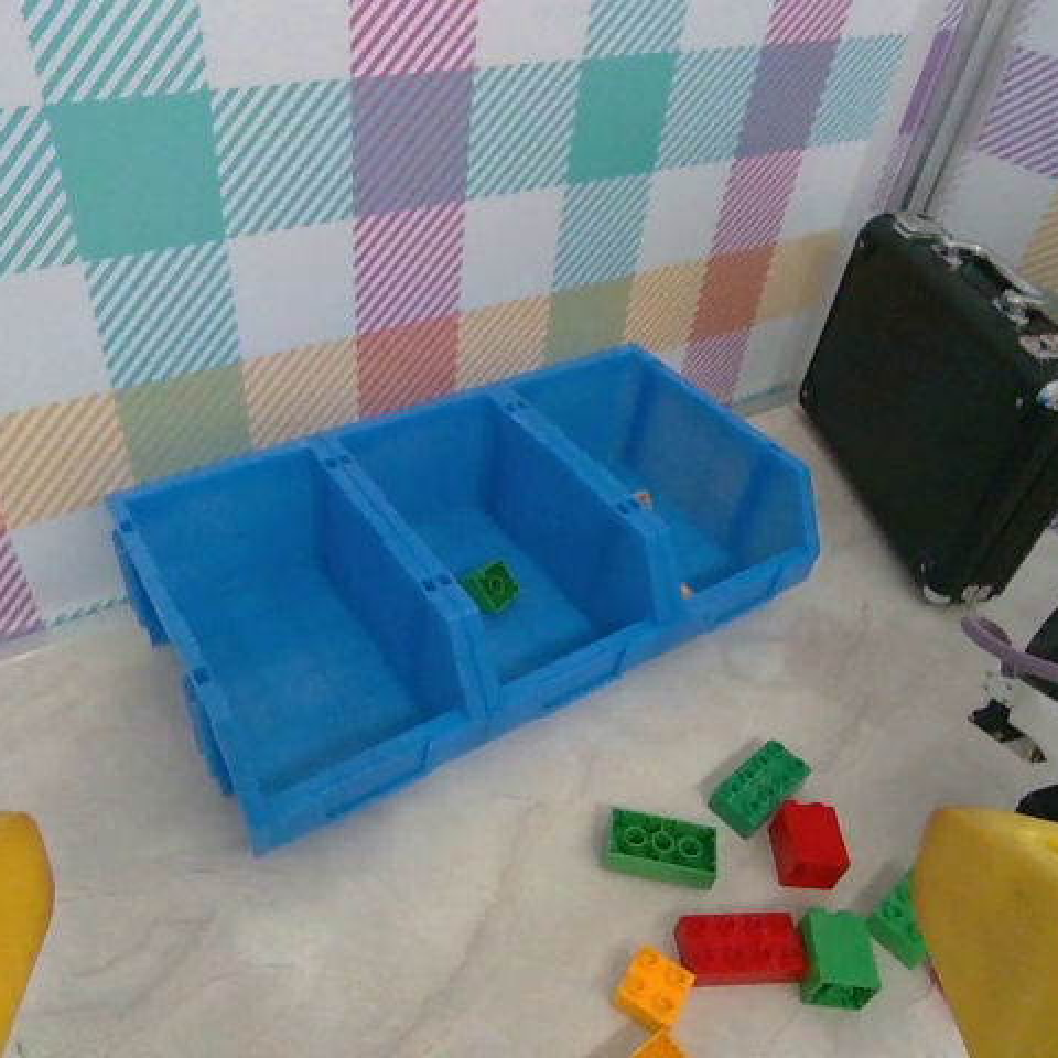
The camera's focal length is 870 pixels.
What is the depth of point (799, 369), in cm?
97.0
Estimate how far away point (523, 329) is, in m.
0.719
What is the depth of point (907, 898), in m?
0.498
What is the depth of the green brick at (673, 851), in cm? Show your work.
Actual span ≈ 6.4 cm
Edges: (609, 839), (717, 860)
Span in pixels = √((717 - 609)² + (860 - 839)²) = 110 px
Distance from the camera = focal length · actual span / span in pixels = 870 · 6.4 / 110 = 50.6 cm
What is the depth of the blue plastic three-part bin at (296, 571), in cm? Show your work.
Actual span ≈ 24.5 cm
Edges: (409, 410), (550, 709)
Span in pixels = √((550 - 409)² + (709 - 410)²) = 331 px
Distance from the camera = focal length · actual span / span in pixels = 870 · 24.5 / 331 = 64.4 cm
